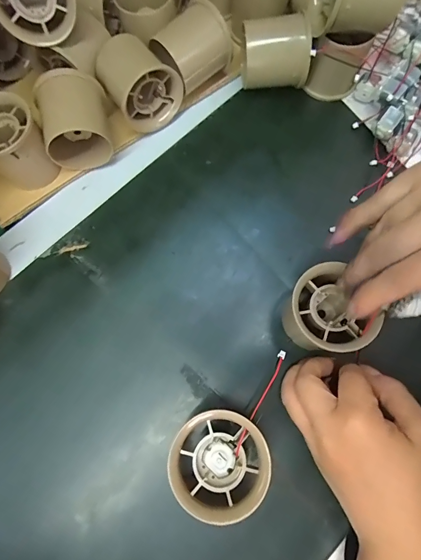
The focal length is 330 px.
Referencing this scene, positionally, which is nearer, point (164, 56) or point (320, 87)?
point (164, 56)

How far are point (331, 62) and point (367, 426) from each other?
0.896 ft

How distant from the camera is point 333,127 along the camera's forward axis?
1.005ft

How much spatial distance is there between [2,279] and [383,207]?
0.890 feet

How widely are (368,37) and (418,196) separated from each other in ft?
0.586

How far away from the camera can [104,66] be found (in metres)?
0.271

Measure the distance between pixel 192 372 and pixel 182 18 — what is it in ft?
0.976

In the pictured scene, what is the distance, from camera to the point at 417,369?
0.809ft

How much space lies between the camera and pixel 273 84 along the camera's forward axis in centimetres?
29.5

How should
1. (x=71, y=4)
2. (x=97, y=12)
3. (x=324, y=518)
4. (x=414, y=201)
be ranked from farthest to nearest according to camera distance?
(x=97, y=12) → (x=71, y=4) → (x=324, y=518) → (x=414, y=201)

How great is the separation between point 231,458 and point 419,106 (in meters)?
0.321

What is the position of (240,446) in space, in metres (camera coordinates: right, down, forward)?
(0.017, 0.096, 0.190)

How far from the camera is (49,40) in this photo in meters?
0.251

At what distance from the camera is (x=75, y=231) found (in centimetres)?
27.4

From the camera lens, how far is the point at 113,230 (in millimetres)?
276

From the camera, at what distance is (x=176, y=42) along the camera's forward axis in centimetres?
30.1

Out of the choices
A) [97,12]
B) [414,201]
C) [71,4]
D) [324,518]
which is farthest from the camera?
[97,12]

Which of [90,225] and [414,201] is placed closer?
[414,201]

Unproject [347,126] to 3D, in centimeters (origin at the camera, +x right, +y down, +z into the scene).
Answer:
(12.5, -14.1, 30.3)

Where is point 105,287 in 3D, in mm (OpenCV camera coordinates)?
(-85, 6, 265)

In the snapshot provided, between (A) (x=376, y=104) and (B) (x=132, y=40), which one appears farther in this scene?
(A) (x=376, y=104)

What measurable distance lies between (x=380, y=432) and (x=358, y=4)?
27.9cm

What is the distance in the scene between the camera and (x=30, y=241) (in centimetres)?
27.7
